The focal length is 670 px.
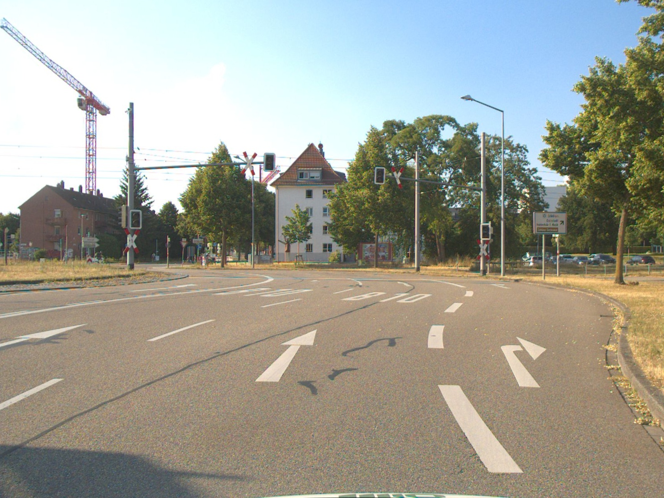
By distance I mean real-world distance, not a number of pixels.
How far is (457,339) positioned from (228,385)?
5.07 m

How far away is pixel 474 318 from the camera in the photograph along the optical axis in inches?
581

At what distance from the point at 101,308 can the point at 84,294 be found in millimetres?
4538

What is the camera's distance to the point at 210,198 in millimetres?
66457

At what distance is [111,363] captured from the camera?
8885 millimetres

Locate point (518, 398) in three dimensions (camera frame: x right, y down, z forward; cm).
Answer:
(195, 149, 693)

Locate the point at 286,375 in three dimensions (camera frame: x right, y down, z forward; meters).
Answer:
(-0.54, 1.46, 8.12)

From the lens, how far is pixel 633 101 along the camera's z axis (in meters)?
19.8

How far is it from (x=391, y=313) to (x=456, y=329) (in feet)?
11.3

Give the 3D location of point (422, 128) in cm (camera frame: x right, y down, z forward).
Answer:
(813, -1038, 5994)

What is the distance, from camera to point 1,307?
53.0 feet

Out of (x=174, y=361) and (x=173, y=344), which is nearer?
(x=174, y=361)

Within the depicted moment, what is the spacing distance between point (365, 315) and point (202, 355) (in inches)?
247

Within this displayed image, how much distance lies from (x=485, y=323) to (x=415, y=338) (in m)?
2.92

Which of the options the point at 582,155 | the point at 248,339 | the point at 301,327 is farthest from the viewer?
the point at 582,155

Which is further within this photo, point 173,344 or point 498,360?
point 173,344

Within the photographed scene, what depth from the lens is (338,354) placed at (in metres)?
9.71

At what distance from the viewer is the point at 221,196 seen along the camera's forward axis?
2657 inches

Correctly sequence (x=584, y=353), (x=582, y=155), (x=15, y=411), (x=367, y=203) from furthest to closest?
(x=367, y=203), (x=582, y=155), (x=584, y=353), (x=15, y=411)

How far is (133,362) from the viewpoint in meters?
9.00

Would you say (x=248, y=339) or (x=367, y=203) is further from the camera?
(x=367, y=203)

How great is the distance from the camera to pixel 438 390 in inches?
288

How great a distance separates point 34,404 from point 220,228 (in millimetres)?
66673
